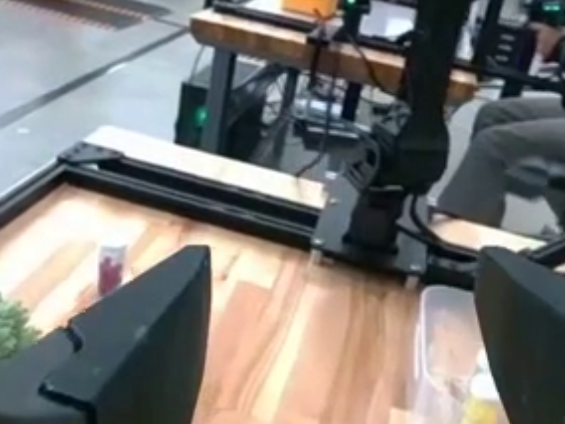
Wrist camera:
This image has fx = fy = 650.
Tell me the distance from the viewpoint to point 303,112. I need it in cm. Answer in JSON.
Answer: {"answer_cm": 278.1}
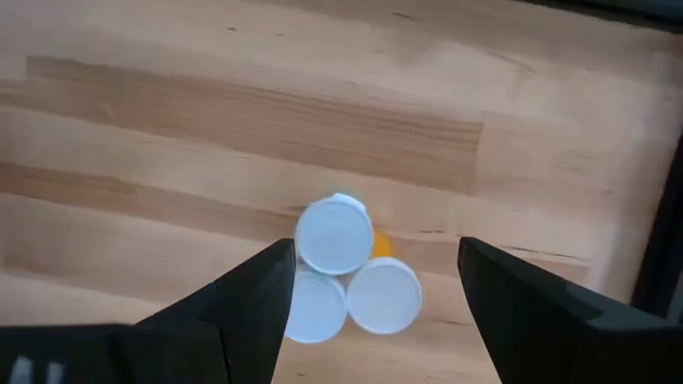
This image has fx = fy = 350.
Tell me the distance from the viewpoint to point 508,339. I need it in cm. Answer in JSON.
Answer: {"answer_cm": 7.8}
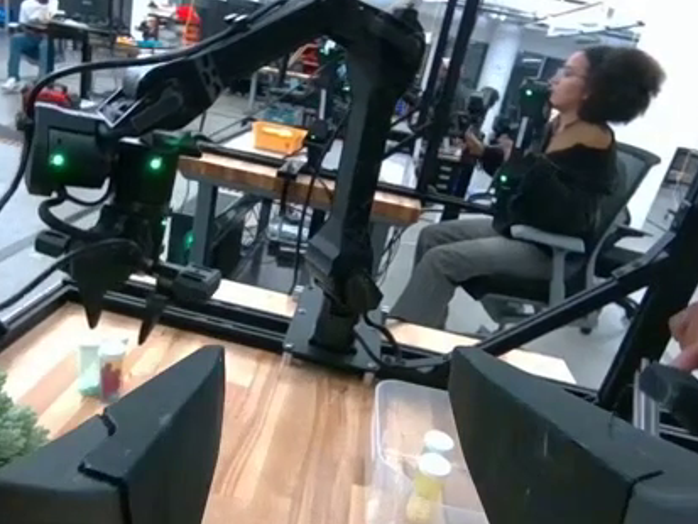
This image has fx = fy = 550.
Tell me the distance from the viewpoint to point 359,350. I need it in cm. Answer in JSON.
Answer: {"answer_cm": 70.4}
